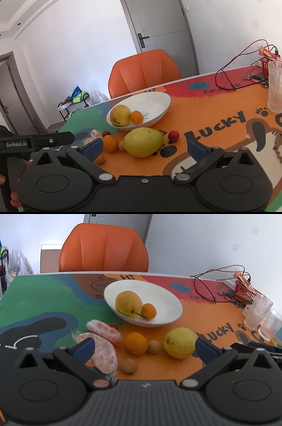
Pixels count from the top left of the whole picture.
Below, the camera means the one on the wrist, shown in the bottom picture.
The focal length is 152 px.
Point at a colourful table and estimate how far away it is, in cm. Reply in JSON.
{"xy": [45, 297], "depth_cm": 34.4}
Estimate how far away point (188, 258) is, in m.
1.334
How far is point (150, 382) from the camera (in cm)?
6.0
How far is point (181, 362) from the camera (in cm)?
28.1
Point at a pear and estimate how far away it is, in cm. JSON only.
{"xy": [128, 304], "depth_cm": 30.8}
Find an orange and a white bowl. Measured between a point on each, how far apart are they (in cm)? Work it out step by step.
Orange: pixel (149, 311), depth ≈ 33.3 cm
White bowl: pixel (168, 297), depth ≈ 43.9 cm
Gap in the image plane ≈ 6.7 cm
Depth gap = 43.9 − 33.3 = 10.6 cm
Distance = √(gap in the image plane² + depth gap²) = √(6.7² + 10.6²) = 12.5 cm
